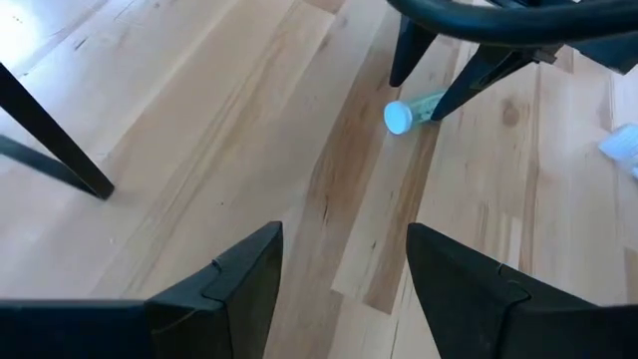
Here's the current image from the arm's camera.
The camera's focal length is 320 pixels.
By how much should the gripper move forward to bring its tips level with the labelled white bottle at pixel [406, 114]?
approximately 16.7 centimetres
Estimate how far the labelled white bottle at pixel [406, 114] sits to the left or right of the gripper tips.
5.8 centimetres to the right
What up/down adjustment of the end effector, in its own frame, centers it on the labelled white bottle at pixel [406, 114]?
1.8 centimetres up
